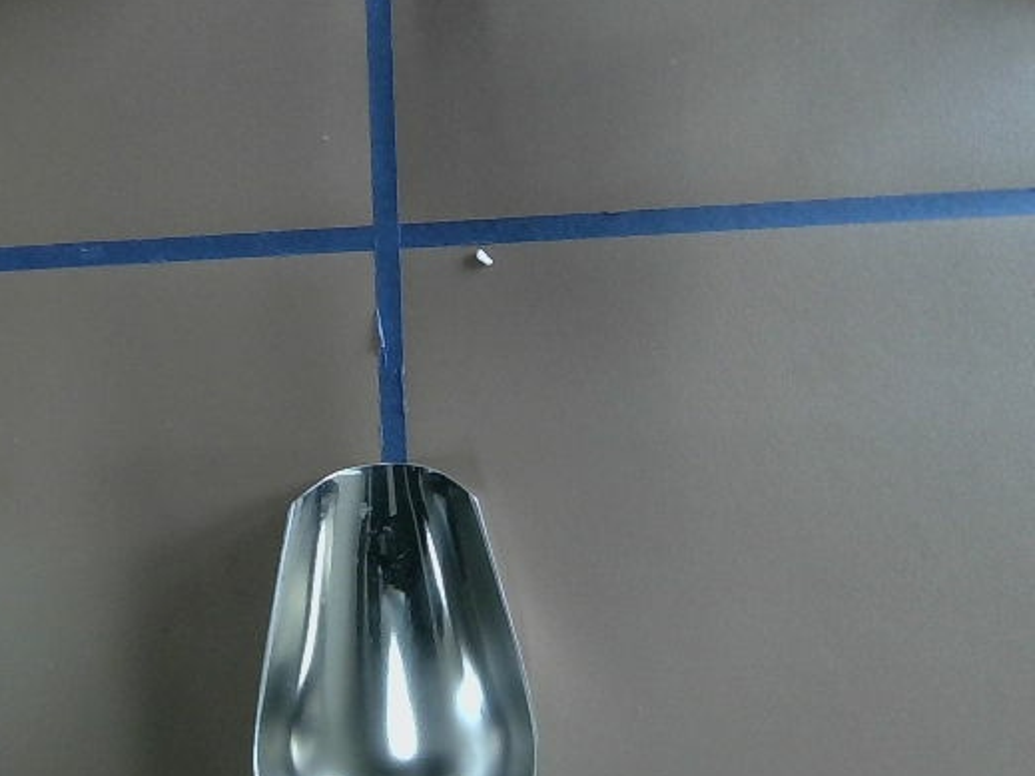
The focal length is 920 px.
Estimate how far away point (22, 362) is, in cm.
37.5
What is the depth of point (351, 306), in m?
0.366
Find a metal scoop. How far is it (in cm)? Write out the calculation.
Position in the image: (393, 725)
Edges: (266, 657), (519, 657)
Apparent size = 519 - 266 = 253 px
True size: about 9.1 cm
Depth = focal length * true size / apparent size = 920 * 9.1 / 253 = 33.1 cm
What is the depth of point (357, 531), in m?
0.344
